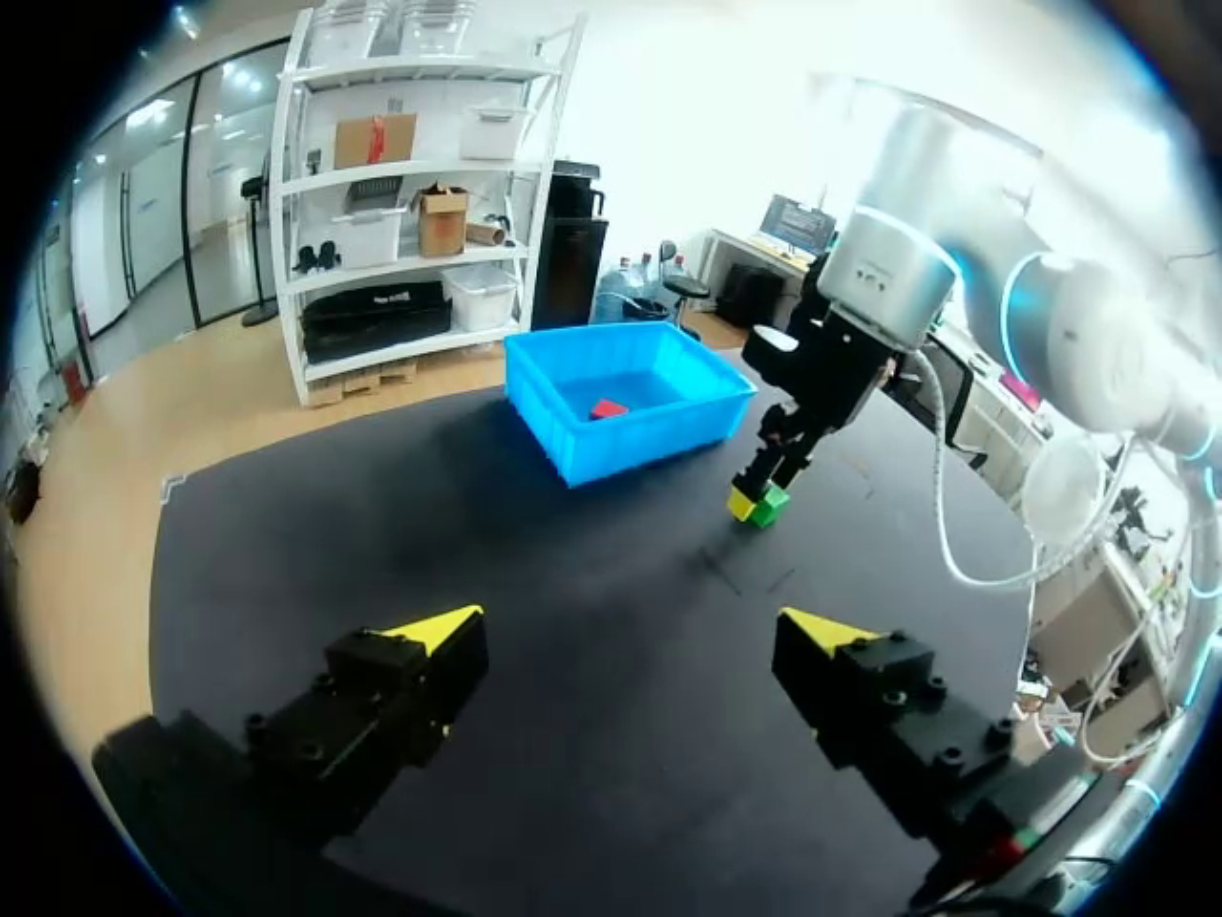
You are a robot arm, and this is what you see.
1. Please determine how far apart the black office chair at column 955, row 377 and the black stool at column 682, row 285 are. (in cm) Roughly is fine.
Looks like 150 cm.
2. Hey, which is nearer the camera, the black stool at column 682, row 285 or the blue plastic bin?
The blue plastic bin is closer to the camera.
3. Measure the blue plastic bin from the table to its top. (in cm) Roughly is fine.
It's 7 cm tall.
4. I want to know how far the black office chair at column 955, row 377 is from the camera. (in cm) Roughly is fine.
The depth is 118 cm.
